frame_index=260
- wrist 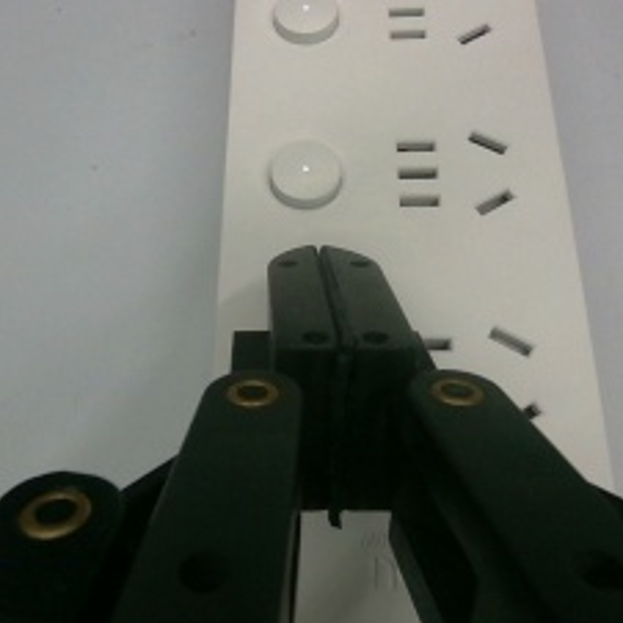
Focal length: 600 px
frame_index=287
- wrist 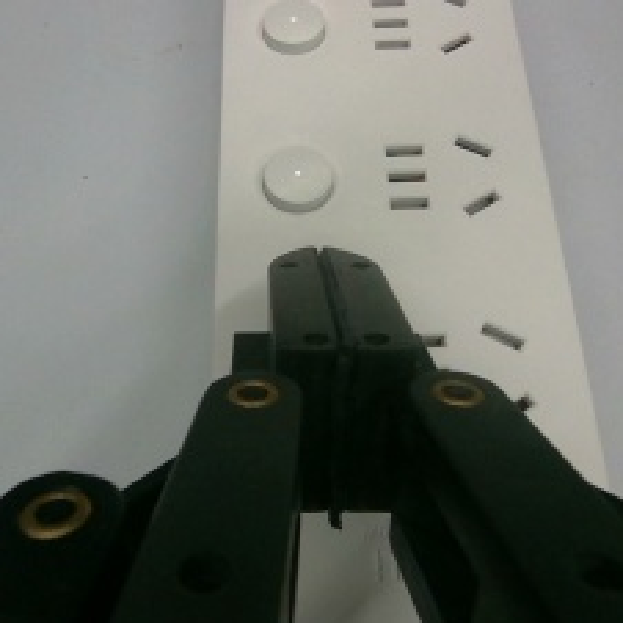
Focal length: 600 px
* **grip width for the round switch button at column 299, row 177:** 0.6 in
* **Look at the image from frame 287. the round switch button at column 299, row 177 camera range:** 5.0 in
